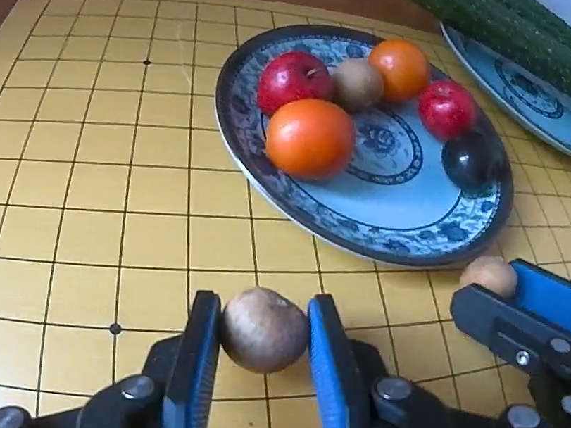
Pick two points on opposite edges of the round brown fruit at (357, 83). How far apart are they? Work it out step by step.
Actual span ≈ 2.5 cm
Edges: (356, 58), (359, 111)
Span in pixels = √((359 - 356)² + (111 - 58)²) = 53 px
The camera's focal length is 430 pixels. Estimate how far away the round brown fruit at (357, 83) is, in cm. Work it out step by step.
Distance = focal length × actual span / span in pixels = 430 × 2.5 / 53 = 20.3 cm
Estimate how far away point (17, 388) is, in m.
0.107
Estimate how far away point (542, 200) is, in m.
0.209
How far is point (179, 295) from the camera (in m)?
0.139
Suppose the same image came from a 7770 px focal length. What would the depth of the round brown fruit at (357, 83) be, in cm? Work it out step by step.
Distance = focal length × actual span / span in pixels = 7770 × 2.5 / 53 = 366.5 cm
